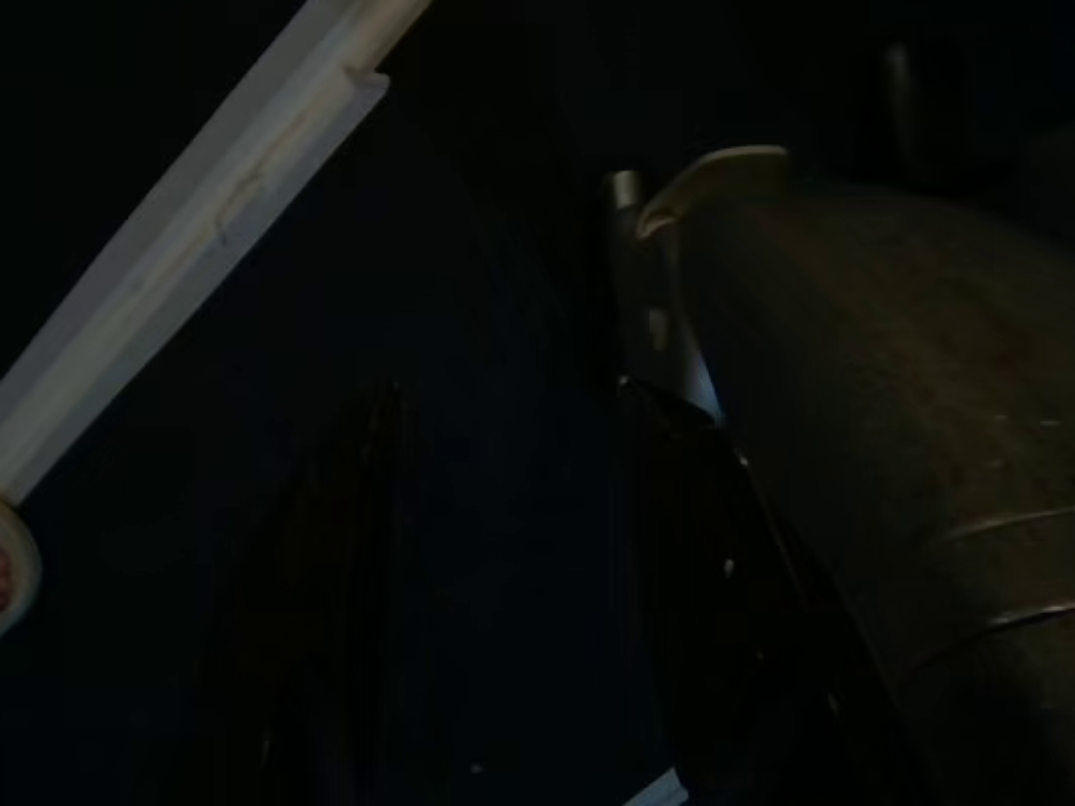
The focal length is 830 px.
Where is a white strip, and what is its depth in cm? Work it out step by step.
Location: (312, 88)
Edges: (150, 193), (234, 263)
Apparent size = √((234 - 150)² + (263 - 193)²) = 109 px
Real size ≈ 7.7 cm
Depth = focal length × real size / apparent size = 830 × 7.7 / 109 = 58.6 cm
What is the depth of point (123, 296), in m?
0.62
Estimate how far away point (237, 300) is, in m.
0.62
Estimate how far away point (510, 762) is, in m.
0.79
